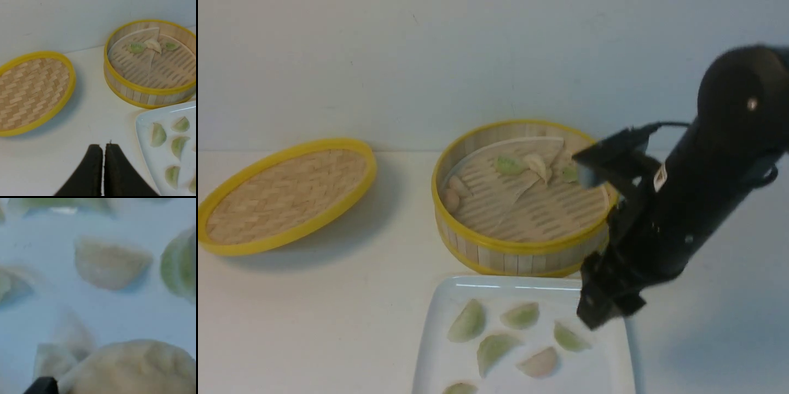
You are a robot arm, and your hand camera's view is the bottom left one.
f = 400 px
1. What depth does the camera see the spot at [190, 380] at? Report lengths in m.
0.109m
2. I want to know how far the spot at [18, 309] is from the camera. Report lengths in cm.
26.5cm
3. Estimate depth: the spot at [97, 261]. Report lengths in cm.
24.8cm
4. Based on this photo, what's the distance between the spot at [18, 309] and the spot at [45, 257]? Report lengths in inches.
1.5in
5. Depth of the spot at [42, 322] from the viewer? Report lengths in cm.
26.2cm
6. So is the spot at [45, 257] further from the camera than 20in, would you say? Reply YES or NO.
NO
